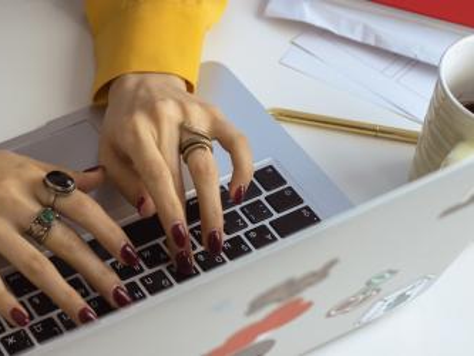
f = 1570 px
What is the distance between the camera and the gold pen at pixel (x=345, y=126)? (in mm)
1180 mm
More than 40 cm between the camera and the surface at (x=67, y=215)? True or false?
true
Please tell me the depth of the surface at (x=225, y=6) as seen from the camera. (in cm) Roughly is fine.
127 cm
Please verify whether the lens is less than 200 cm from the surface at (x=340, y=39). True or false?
true
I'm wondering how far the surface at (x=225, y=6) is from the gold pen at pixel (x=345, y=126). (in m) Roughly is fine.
0.16 m
